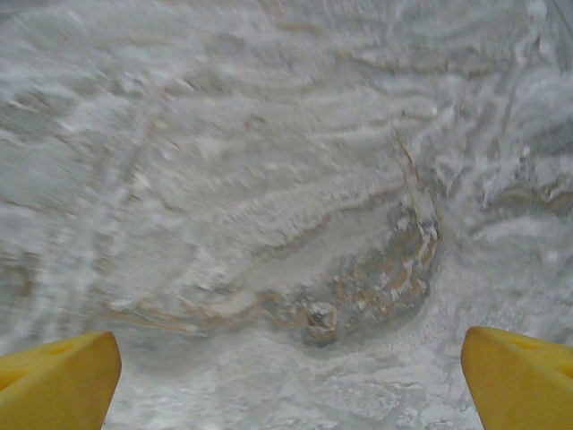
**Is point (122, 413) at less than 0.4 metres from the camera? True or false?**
True

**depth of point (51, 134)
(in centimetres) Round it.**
25

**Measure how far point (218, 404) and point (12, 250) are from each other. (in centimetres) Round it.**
17

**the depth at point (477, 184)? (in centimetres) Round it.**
22

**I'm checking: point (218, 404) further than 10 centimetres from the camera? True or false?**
True

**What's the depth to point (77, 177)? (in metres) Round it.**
0.24

